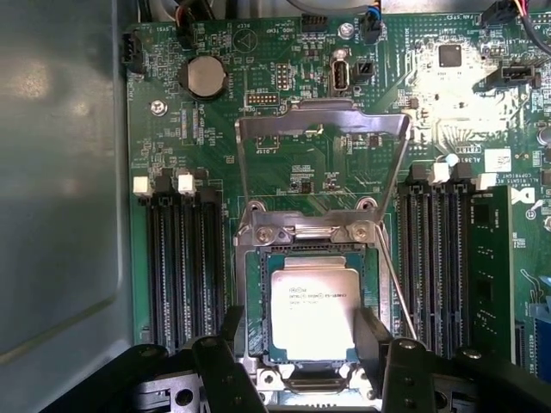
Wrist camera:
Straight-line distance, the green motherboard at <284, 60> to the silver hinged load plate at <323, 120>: 7.2 cm.
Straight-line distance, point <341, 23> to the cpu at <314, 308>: 14.1 cm.
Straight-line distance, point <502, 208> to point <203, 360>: 13.0 cm.
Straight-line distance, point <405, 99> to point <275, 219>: 8.9 cm.
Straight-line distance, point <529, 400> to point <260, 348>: 11.6 cm.
